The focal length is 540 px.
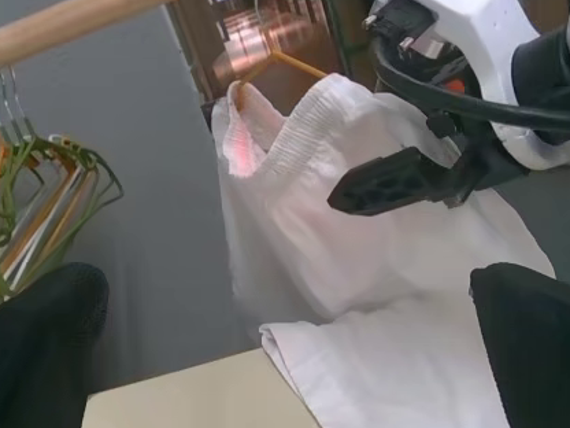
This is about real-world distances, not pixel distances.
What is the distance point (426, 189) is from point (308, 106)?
90 millimetres

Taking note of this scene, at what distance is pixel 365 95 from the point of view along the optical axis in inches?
12.23

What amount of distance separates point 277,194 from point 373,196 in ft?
0.30

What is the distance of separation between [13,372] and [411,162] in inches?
9.44

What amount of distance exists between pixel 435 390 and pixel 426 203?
0.13 metres

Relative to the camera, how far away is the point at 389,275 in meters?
0.39

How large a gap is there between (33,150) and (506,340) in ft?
1.44

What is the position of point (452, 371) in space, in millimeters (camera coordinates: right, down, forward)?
(113, 107, 367)

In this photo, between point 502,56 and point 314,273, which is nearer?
point 502,56

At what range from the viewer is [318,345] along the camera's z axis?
0.41 metres

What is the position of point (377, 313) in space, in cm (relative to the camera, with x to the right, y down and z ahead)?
(7.0, 7.6, 41.5)

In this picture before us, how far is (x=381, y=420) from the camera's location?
0.35 m

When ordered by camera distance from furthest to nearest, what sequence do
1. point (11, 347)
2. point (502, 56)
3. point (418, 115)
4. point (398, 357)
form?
point (398, 357) → point (418, 115) → point (502, 56) → point (11, 347)

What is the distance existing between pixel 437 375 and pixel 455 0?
245 millimetres

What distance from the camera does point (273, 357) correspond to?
42.5cm

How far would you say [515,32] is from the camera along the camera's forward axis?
0.775 ft

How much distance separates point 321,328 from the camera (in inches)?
16.67

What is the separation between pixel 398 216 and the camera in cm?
35.0

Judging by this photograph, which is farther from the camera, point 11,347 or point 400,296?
point 400,296

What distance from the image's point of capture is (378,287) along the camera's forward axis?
0.40 m

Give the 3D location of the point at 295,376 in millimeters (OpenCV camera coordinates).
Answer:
(7, 121, 398)

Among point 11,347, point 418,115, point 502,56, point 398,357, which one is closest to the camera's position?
point 11,347
